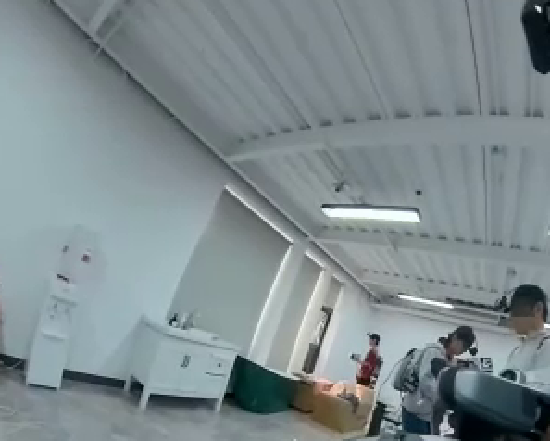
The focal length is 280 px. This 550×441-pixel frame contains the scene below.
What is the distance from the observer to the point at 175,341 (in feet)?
9.097

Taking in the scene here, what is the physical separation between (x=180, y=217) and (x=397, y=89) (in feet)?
8.587

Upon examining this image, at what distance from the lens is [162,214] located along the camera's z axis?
334.3cm

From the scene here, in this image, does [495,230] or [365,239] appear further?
[365,239]

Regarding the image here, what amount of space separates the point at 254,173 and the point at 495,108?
2.935 meters

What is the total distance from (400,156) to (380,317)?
318.9 cm

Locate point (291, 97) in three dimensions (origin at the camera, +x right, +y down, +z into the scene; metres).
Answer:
(0.095, -1.098, 2.625)

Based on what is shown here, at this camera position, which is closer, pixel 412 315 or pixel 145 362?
pixel 145 362

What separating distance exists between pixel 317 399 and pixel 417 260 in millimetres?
2789

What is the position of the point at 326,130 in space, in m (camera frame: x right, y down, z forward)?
(0.433, -0.838, 2.667)

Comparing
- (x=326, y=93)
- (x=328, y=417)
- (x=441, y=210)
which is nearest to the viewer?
(x=326, y=93)

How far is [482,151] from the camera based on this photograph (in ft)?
6.356

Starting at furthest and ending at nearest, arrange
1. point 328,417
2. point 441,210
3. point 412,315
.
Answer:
point 412,315
point 328,417
point 441,210

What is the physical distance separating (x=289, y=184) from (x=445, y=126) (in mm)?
2364

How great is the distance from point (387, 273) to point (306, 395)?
2.622m

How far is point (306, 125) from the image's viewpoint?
9.398 ft

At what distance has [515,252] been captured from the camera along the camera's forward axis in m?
2.583

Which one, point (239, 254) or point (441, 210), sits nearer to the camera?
point (441, 210)

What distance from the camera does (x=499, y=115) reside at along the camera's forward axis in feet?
5.265

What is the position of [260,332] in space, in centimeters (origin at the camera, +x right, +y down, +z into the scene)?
(-31.6, 173.3, 439.7)

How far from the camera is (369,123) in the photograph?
2364 mm

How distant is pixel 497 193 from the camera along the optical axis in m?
2.169

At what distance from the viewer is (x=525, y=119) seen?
1458 millimetres
